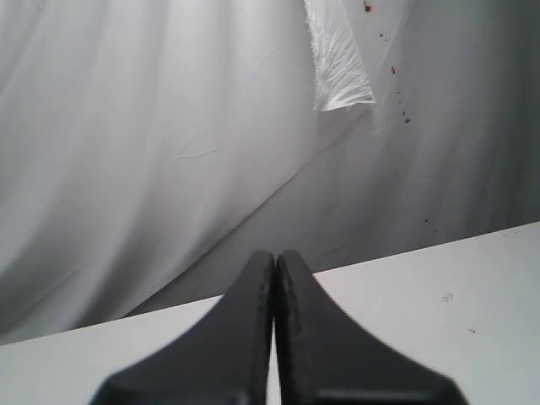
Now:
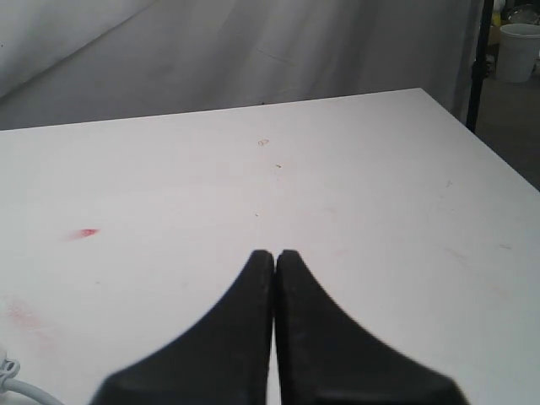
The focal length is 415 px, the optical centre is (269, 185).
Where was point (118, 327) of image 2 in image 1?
out of view
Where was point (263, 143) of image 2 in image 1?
[447, 298]
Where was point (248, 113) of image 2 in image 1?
[422, 258]
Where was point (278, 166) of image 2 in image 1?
[471, 330]
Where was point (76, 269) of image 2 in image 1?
out of view
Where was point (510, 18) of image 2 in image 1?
out of view
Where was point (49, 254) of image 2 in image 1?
out of view
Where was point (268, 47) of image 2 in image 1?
[423, 170]
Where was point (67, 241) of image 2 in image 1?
out of view
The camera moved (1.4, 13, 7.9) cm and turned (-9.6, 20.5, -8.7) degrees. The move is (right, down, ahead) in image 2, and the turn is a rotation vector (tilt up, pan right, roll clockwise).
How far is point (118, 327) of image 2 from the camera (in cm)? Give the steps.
In image 1: out of view, so can't triangulate
Depth ≈ 32.9 cm
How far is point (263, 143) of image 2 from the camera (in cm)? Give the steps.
In image 1: (447, 298)
Lens distortion: small
With the camera's turn undone = (447, 298) rotated by (9.6, -20.5, 8.7) degrees = (274, 232)
Shift in y = 232 − 143 = 89 px
Pixels from centre = 232 − 185 = 47 px
Depth = (focal length × move down − pixels from centre × move ahead) / shift = (415 × 13 − 47 × 7.9) / 89 = (5395 − 371.3) / 89 = 5023.7 / 89 = 56.4 cm
